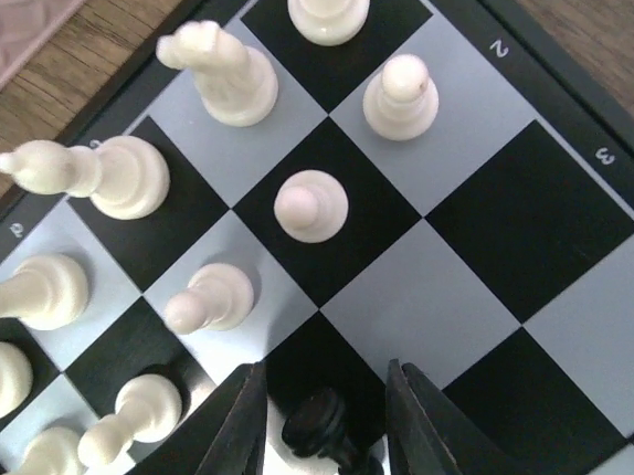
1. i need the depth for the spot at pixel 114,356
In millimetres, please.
110
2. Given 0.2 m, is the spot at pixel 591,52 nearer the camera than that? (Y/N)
Y.
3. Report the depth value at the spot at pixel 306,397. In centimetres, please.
10.2
